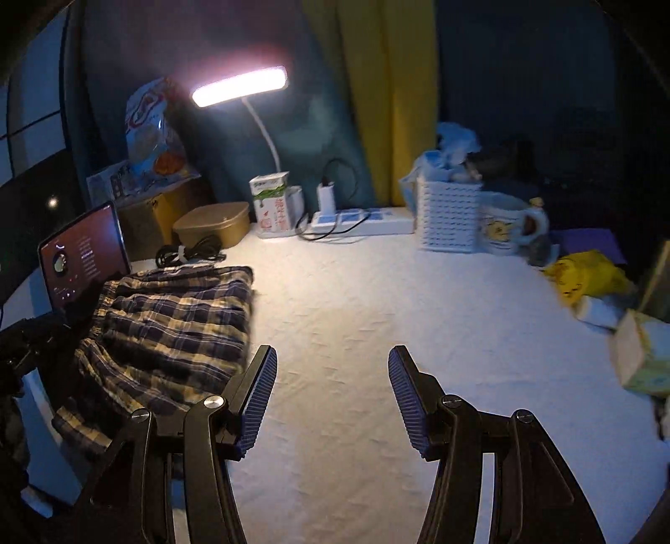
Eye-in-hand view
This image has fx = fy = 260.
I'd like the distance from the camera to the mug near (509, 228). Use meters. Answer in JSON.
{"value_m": 0.329}

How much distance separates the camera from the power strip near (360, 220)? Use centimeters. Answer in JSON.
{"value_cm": 45.0}

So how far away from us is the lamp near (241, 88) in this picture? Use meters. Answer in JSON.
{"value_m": 0.285}

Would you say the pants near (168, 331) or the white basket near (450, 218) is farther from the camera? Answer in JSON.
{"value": "white basket"}

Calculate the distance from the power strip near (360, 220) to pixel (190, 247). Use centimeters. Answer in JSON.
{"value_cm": 34.2}

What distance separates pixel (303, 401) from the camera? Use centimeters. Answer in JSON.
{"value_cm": 21.9}

